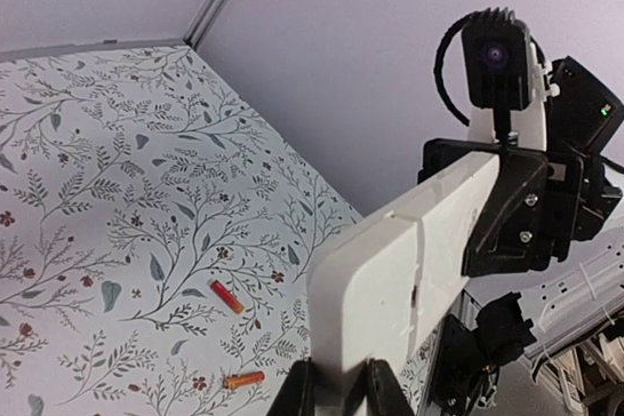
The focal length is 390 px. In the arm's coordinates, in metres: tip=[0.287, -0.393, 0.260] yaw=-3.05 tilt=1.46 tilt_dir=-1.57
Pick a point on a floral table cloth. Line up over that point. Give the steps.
Floral table cloth: at (135, 185)
Spot straight below the gripper: (340, 378)
Error right in the picture ≈ -0.103 m
Error up in the picture ≈ 0.288 m
Picture right, in the arm's axes = (cos(yaw), sin(yaw)) = (cos(-3.05), sin(-3.05)) = (-0.996, -0.091)
Picture up, in the arm's axes = (-sin(yaw), cos(yaw)) = (0.091, -0.996)
Move = error right × picture right + error up × picture up = -0.103 × (-0.996, -0.091) + 0.288 × (0.091, -0.996) = (0.129, -0.277) m
Target = tip + move = (0.287, -0.393) + (0.129, -0.277) = (0.416, -0.670) m
Length of the move = √(0.129² + (-0.277)²) = 0.306 m
Lined up to begin with (within 0.02 m)? 0.306 ≥ 0.02, so no
